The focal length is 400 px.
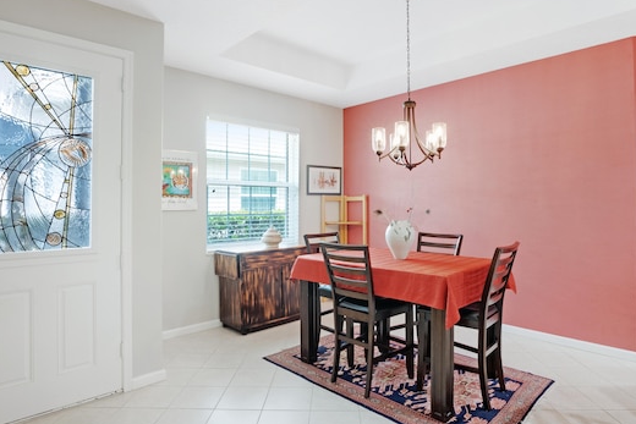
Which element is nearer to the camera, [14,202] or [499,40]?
[14,202]

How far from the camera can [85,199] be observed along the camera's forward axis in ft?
8.62

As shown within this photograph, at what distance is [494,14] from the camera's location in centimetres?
332

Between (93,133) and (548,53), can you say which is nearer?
(93,133)

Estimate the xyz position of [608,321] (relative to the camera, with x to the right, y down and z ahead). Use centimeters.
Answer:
(243, 91, 333)

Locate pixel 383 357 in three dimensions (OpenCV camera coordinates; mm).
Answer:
(451, 992, 2775)

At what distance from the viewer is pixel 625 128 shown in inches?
125

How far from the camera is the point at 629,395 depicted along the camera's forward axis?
2647 millimetres

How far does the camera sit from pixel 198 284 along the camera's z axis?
13.5ft

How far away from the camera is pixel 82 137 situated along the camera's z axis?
2608 mm

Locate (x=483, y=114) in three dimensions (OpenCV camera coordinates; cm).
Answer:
(172, -102, 406)

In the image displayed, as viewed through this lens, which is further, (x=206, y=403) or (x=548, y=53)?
(x=548, y=53)

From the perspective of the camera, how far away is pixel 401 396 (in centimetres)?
268

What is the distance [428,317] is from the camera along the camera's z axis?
8.75ft

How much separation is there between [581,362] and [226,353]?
290cm

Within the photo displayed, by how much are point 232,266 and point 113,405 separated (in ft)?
5.18

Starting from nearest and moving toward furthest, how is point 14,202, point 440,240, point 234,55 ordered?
point 14,202
point 234,55
point 440,240

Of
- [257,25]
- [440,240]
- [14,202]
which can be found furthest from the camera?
[440,240]

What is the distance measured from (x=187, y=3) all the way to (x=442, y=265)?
2.48m

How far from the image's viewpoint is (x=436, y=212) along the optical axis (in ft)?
14.8

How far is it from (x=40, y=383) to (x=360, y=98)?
4.17 metres

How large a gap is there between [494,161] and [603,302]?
5.09 ft

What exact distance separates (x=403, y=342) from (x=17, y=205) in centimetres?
293
